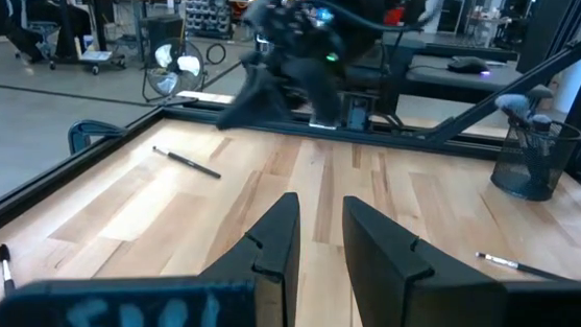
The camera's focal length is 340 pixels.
To point right at the dark-handled brush seen at (4, 253), I need to shift 28 centimetres to the left and 14 centimetres down.
Counting only the direction the gripper points, the dark-handled brush seen at (4, 253) is ahead of the jaw tips by 16 centimetres.
